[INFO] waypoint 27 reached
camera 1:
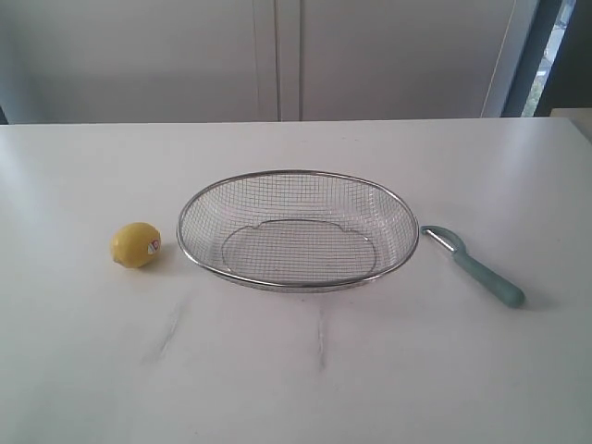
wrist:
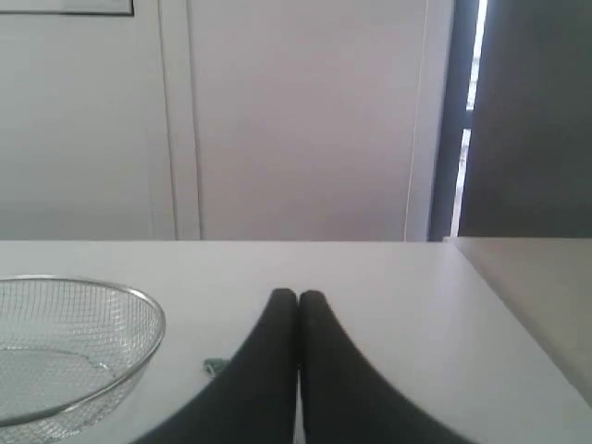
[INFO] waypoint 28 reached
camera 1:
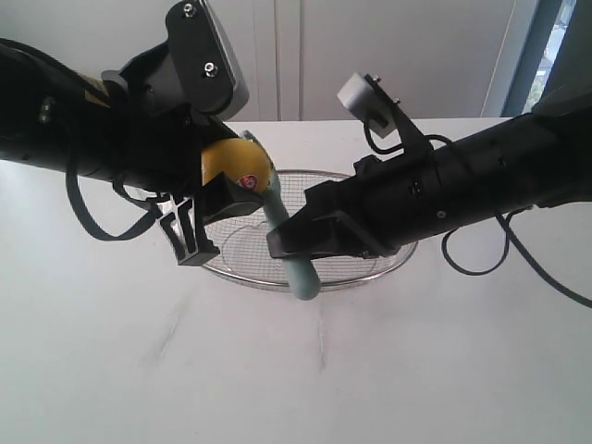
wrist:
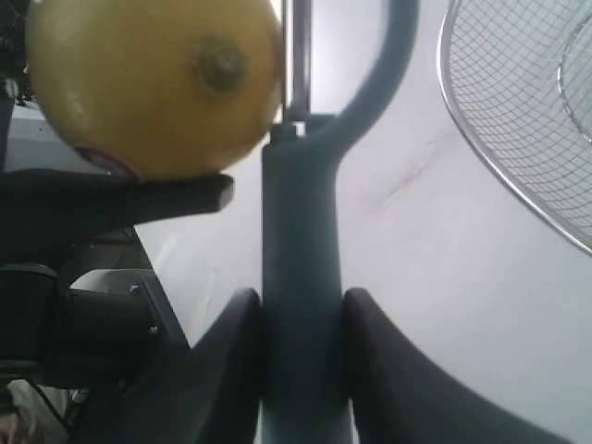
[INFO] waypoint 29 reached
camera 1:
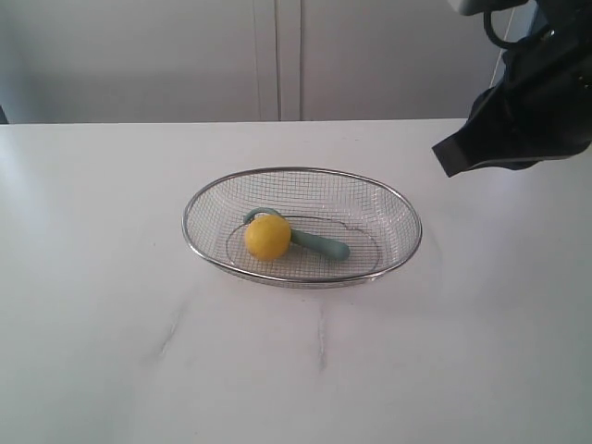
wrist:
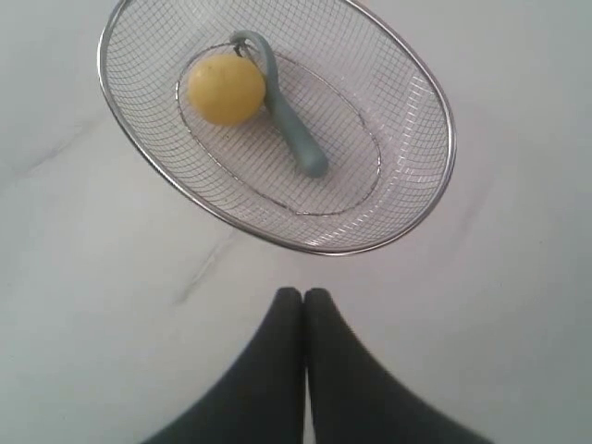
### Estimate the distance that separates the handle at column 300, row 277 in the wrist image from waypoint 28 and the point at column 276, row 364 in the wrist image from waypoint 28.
Roughly 20 mm

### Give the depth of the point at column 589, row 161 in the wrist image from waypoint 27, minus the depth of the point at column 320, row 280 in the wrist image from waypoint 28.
711 mm

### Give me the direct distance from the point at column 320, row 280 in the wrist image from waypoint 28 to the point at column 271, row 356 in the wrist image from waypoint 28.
Roughly 20 mm

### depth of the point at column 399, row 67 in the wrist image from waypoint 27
Roughly 1026 mm

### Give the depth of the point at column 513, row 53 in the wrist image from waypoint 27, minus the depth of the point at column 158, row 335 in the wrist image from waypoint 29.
559 mm

